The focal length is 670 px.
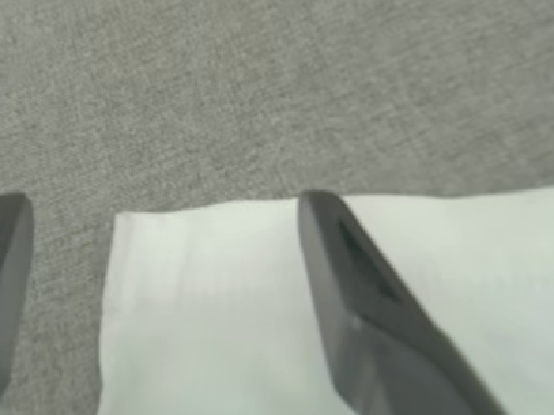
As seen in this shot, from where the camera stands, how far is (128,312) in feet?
0.385

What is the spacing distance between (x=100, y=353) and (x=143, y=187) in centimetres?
3.2

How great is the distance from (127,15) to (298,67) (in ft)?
0.139

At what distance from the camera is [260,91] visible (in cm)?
13.2

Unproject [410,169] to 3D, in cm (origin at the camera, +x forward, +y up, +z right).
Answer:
(12.2, 0.7, 2.3)

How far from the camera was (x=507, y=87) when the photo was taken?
12.5 cm

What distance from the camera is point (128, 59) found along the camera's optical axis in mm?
140

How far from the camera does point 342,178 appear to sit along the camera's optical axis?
0.123 meters

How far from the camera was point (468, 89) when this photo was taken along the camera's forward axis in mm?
126

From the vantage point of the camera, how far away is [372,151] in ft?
0.407

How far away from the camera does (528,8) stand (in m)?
0.131

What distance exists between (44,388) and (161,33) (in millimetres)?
76

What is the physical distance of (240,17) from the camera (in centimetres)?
14.0

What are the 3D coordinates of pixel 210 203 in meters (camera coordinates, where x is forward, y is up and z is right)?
(0.125, 0.001, -0.012)

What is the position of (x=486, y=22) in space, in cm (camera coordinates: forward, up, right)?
(13.1, 3.5, 4.0)
